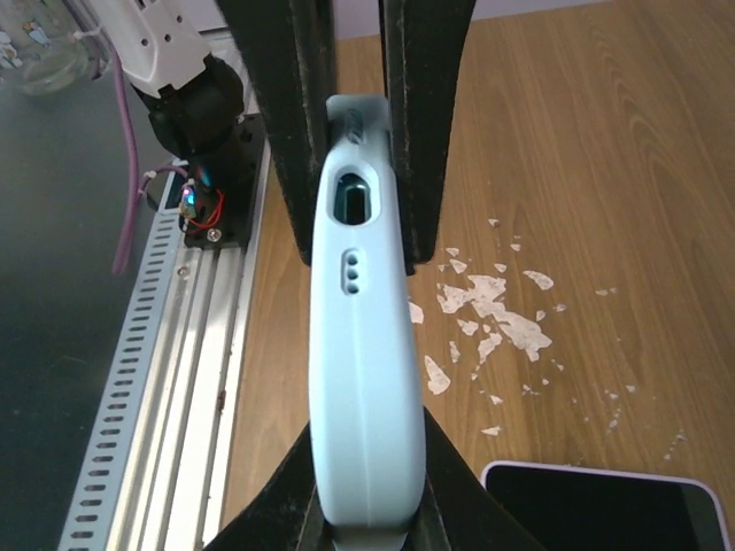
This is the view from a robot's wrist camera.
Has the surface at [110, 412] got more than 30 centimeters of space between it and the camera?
Yes.
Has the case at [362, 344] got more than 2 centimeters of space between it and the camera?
Yes.
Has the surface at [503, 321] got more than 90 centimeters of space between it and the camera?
No.
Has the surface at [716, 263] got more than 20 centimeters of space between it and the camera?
Yes.
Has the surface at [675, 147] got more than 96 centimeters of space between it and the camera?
No.
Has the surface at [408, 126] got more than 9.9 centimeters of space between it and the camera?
No.
